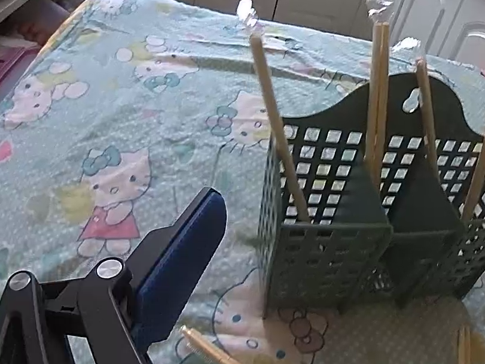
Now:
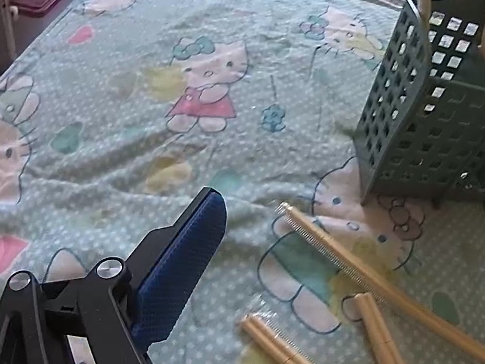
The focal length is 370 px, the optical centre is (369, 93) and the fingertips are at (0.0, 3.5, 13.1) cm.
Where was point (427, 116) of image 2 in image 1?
[297, 252]
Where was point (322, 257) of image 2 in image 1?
out of view
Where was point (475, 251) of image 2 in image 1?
[385, 355]
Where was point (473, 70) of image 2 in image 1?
[354, 189]
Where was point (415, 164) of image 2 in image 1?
[304, 285]
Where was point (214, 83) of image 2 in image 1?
[119, 201]
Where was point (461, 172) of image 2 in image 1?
[363, 279]
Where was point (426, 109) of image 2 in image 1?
[291, 249]
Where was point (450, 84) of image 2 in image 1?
[310, 228]
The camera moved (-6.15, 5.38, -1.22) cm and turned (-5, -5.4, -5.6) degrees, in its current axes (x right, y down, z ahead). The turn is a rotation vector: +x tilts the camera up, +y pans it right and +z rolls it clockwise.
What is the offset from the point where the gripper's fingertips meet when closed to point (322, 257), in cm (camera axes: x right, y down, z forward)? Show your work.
Same point in image 1: out of view, so can't triangulate
Estimated depth ≈ 19.9 cm
Right of the camera ≈ -2.8 cm
Down from the camera ≈ 9.5 cm
Offset = (right, down, depth) - fingertips = (-2.8, 9.5, 19.9) - (0.0, 3.5, 13.1) = (-2.8, 6.0, 6.8) cm
Would the fingertips close on that exact spot? no
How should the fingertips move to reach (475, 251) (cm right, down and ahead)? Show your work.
Same point in image 1: (385, 355)
Lens distortion: too large to triangulate
Estimated depth ≈ 24.0 cm
Right of the camera ≈ 7.6 cm
Down from the camera ≈ 11.3 cm
Offset = (right, down, depth) - fingertips = (7.6, 11.3, 24.0) - (0.0, 3.5, 13.1) = (7.6, 7.8, 10.9) cm
Would the fingertips close on that exact spot? no
